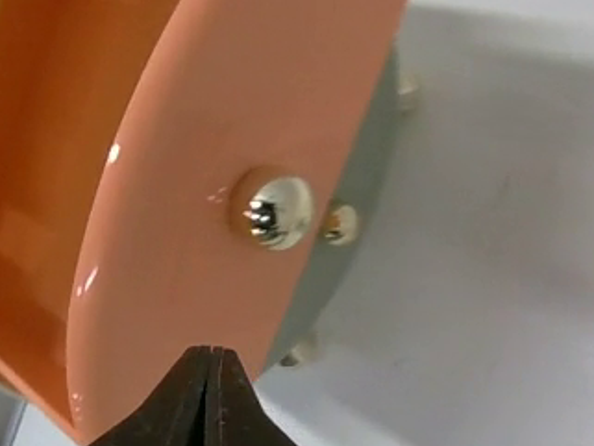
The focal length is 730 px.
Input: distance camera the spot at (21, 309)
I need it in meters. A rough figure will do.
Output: 0.27
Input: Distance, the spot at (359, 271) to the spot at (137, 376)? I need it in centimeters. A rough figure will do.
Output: 24
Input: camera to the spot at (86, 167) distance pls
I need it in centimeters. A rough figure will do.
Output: 26
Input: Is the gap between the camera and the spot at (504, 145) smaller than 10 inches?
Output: No
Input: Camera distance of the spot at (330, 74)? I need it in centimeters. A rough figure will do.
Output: 21
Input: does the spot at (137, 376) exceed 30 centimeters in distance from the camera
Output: No
